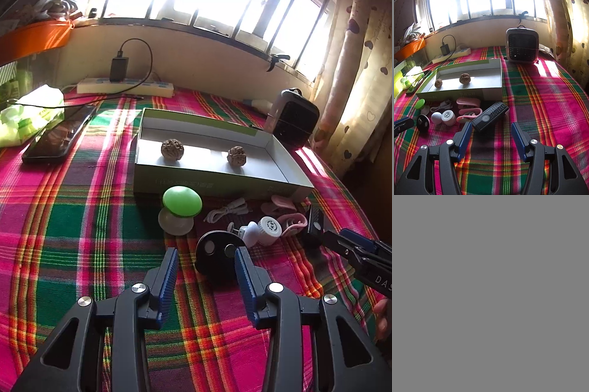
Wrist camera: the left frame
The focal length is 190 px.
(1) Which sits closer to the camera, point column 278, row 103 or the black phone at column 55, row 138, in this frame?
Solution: The black phone at column 55, row 138
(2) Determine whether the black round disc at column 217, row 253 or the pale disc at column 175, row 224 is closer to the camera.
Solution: The black round disc
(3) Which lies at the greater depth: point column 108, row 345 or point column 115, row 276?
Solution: Point column 115, row 276
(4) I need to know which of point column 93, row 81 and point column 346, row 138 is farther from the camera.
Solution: Point column 346, row 138
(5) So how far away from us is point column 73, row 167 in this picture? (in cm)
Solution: 18.4cm
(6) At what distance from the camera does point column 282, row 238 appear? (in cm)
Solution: 19.4cm
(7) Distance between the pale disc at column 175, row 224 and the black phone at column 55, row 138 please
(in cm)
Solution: 22.3cm
